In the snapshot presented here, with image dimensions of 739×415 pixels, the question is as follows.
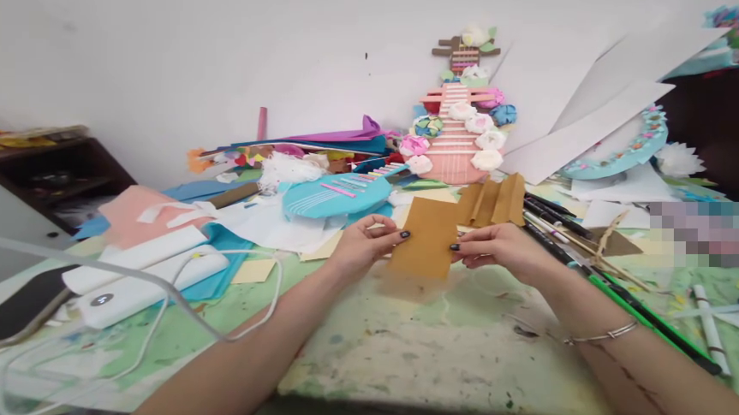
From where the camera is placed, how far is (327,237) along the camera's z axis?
48.9 centimetres

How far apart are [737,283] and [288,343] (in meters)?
0.550

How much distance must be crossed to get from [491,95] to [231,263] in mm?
733

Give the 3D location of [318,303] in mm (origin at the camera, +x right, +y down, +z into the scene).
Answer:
(-52, 140, 318)

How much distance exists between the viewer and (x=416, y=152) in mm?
630

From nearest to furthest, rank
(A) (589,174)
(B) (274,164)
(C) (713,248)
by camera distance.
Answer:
(C) (713,248) < (A) (589,174) < (B) (274,164)

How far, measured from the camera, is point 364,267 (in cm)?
34.8

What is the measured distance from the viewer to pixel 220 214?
58.8 centimetres

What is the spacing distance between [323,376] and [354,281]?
12.0cm

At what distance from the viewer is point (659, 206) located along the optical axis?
378 millimetres

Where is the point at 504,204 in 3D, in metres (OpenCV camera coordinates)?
(0.259, -0.008, 0.478)

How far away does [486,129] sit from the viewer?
57.9 centimetres

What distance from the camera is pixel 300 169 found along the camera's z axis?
64.7 centimetres

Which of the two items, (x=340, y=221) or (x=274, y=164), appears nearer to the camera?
(x=340, y=221)

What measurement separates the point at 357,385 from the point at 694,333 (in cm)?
35.5

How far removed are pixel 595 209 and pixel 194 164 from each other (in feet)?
3.517

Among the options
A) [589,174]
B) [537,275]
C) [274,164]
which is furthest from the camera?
[274,164]

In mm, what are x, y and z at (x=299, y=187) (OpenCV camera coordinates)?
(-148, -61, 626)

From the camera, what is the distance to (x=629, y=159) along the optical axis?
444 mm

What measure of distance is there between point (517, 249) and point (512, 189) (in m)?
0.307

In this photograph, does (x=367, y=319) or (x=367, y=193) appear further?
(x=367, y=193)

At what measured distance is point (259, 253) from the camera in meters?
0.484

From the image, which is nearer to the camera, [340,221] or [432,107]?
[340,221]
